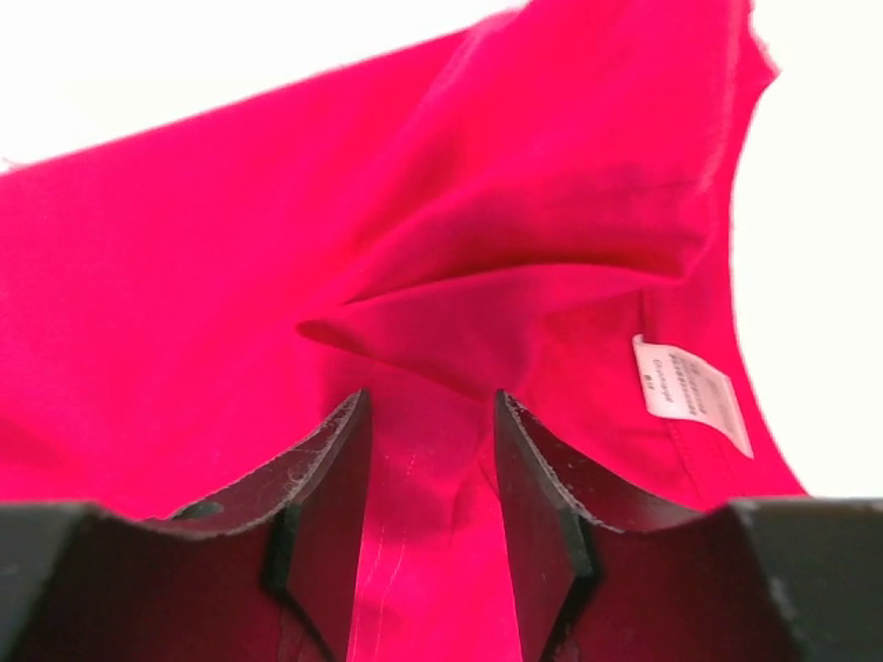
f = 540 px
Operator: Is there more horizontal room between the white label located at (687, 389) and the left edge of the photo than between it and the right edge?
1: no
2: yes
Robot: 2
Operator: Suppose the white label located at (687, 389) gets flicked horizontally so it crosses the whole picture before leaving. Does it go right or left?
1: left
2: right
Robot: 1
